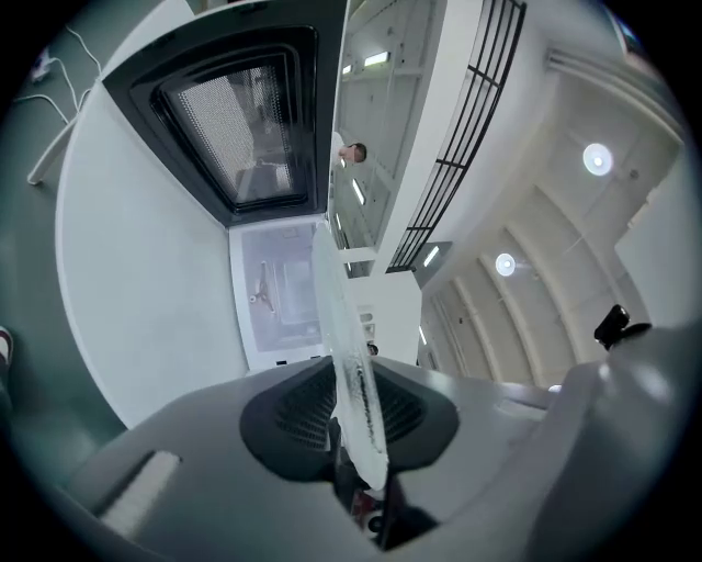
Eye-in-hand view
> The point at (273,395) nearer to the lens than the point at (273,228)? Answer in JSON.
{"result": true}
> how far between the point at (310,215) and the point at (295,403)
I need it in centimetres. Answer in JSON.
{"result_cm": 35.8}
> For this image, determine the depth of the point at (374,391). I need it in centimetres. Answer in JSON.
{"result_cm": 8.8}
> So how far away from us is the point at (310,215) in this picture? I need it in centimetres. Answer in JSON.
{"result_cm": 35.6}
